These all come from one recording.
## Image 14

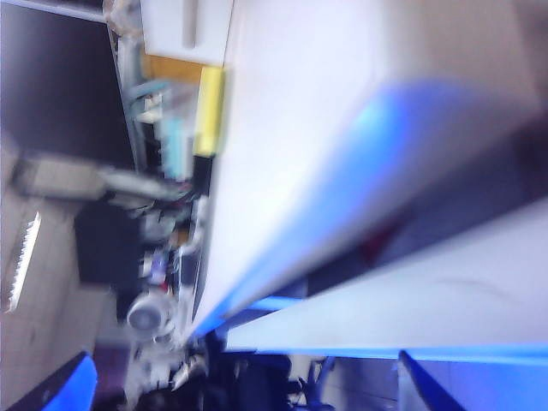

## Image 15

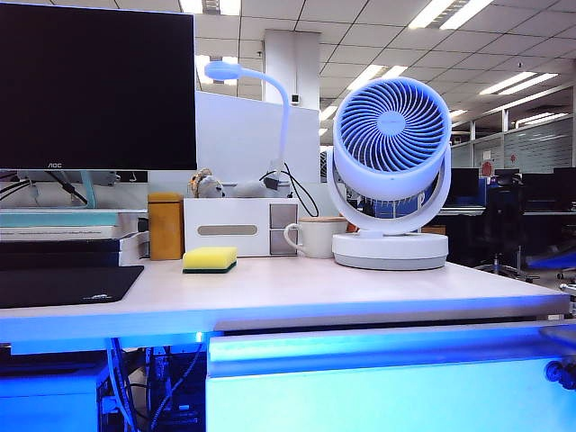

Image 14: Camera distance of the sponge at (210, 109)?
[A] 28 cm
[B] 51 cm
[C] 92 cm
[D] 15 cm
B
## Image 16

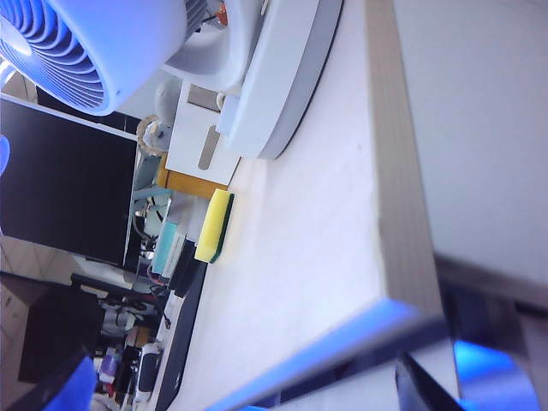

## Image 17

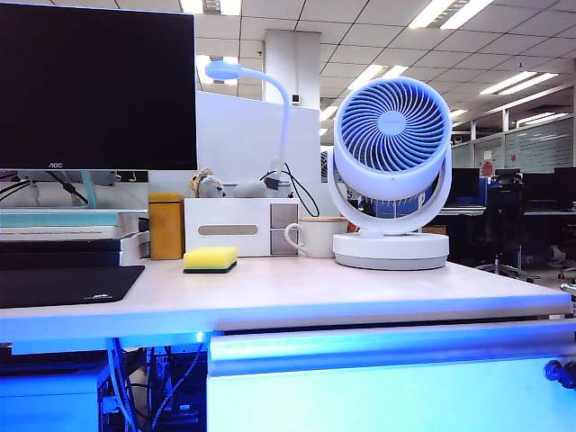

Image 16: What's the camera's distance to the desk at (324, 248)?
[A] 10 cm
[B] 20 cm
B
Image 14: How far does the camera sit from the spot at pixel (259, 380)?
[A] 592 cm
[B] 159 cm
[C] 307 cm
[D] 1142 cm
B
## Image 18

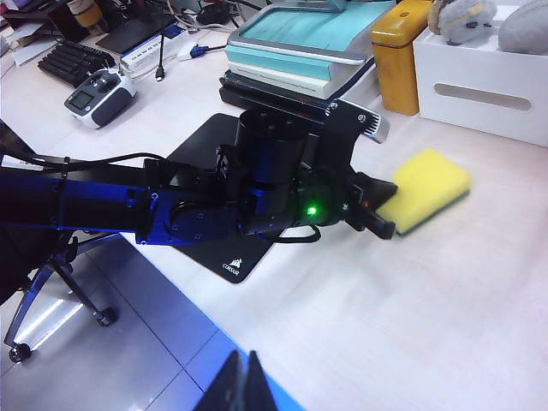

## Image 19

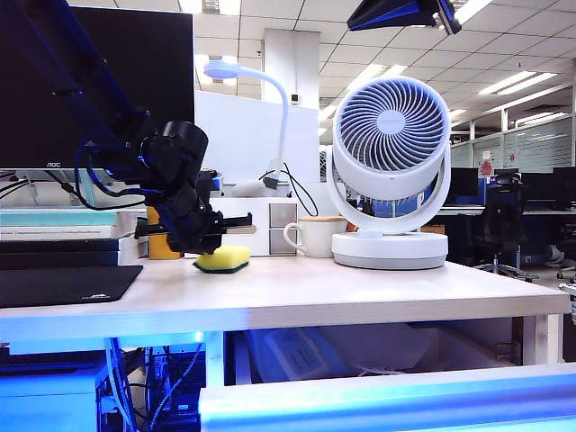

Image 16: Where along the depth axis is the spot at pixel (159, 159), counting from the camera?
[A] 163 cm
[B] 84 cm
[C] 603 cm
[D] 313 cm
B
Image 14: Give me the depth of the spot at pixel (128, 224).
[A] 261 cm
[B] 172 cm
B
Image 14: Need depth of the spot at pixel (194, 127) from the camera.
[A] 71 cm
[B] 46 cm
A
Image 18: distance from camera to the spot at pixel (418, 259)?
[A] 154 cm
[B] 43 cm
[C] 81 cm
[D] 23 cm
B
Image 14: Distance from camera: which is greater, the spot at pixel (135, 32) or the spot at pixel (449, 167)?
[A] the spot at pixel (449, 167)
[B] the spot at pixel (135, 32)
B
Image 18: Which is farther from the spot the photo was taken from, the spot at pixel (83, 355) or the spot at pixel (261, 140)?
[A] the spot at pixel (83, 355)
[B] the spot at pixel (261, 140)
A
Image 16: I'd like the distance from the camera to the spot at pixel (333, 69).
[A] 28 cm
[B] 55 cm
A
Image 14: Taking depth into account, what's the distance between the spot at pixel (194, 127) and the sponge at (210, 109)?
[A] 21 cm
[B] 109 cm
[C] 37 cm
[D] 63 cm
A
